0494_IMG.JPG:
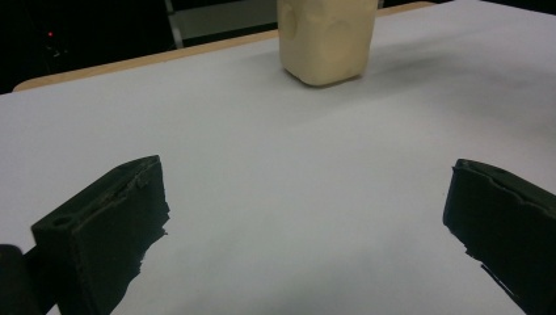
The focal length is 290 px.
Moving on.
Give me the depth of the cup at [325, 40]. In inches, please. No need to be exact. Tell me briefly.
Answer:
Close to 11 inches.
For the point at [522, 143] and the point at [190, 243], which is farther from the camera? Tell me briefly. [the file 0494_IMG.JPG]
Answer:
The farther one is the point at [522, 143].
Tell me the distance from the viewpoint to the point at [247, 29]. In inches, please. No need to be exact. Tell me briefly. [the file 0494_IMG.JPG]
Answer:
Estimated at 67 inches.
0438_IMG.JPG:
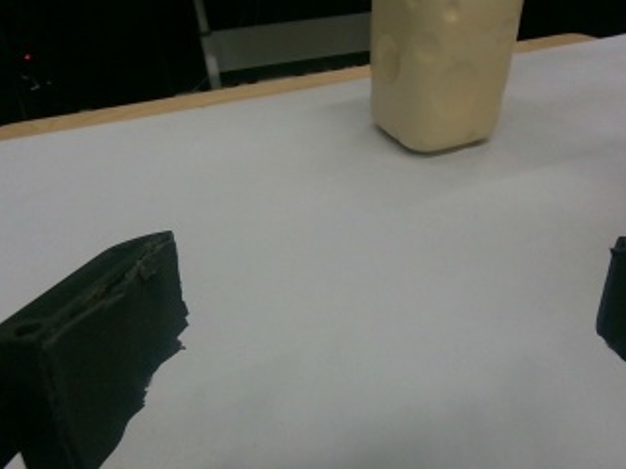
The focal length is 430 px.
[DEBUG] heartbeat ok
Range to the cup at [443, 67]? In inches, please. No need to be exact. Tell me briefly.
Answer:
About 11 inches.
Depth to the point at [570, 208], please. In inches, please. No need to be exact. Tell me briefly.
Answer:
The depth is 10 inches.
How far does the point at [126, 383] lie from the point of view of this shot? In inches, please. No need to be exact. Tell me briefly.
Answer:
Its depth is about 3 inches.
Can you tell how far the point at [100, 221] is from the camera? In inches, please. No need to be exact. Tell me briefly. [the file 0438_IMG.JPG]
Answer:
It's about 11 inches away.
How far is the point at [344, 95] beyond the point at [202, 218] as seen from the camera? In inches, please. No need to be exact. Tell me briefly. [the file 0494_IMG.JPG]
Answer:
By about 4 inches.
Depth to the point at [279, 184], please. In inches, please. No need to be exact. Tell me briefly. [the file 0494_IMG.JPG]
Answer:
About 8 inches from the camera.
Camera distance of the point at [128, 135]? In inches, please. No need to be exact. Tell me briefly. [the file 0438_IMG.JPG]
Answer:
About 15 inches.
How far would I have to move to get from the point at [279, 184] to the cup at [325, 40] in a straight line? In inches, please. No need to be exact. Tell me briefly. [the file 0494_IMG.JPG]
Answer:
Best guess: 6 inches.
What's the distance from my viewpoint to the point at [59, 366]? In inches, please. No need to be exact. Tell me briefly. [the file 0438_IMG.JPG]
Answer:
It's 2 inches away.
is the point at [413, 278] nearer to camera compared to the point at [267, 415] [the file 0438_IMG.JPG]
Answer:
No.
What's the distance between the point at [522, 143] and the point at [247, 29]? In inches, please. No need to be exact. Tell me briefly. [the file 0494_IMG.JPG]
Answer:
Straight line: 67 inches.
